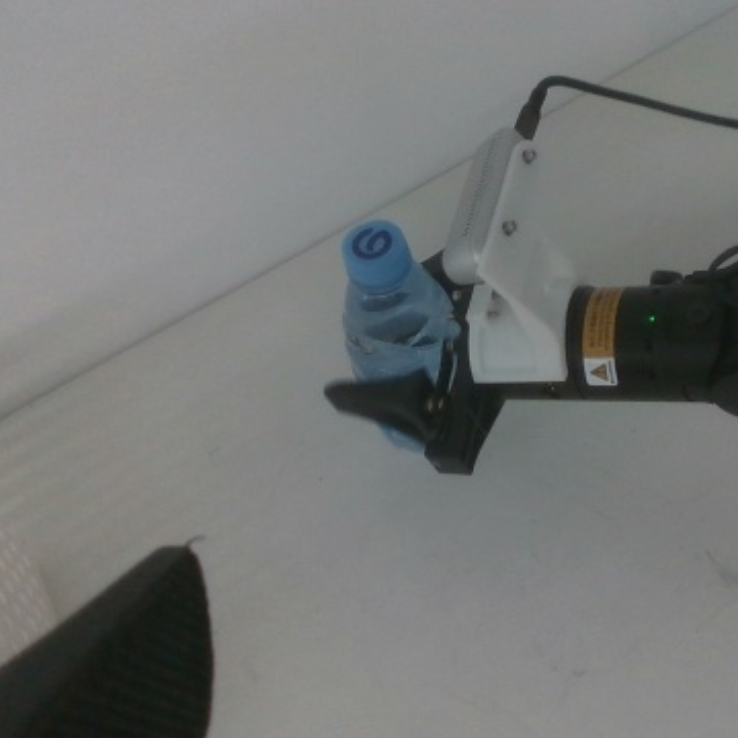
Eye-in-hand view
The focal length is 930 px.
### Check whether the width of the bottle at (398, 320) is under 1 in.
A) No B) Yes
A

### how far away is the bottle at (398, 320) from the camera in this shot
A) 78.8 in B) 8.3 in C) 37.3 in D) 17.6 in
D

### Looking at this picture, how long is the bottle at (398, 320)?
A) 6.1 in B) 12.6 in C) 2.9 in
C

